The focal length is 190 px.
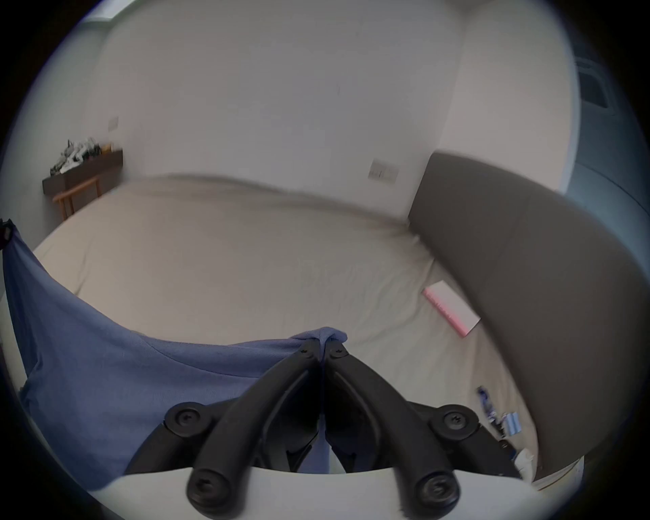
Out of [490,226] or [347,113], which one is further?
[347,113]

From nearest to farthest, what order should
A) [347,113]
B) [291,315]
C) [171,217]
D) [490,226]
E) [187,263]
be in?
[291,315] < [187,263] < [490,226] < [171,217] < [347,113]

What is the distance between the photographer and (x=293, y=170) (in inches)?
41.18

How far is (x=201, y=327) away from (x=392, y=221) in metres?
1.080

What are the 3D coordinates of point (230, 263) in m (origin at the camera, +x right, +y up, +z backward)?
(-0.257, -0.009, -0.480)

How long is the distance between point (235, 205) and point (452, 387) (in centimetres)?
98.1

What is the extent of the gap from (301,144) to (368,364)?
3.564ft

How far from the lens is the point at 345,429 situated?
66 millimetres

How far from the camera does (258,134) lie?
909 millimetres

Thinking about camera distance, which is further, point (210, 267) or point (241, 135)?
point (241, 135)

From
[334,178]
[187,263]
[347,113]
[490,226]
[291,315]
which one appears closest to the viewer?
[291,315]

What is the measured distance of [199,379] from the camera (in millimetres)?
195

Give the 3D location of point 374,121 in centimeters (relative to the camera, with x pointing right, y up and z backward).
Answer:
(28.1, 78.5, -88.0)

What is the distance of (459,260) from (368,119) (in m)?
0.877

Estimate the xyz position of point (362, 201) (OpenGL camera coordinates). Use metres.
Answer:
(0.235, 0.371, -1.165)

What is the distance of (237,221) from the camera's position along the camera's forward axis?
2.177ft

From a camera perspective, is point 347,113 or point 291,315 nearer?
point 291,315

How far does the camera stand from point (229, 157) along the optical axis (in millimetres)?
971

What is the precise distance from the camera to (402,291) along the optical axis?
56.1 centimetres

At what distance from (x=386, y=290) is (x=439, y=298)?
0.699 feet

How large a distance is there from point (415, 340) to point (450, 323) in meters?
0.173

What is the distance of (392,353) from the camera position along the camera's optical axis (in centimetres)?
37.1

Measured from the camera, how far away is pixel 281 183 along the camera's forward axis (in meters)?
1.090
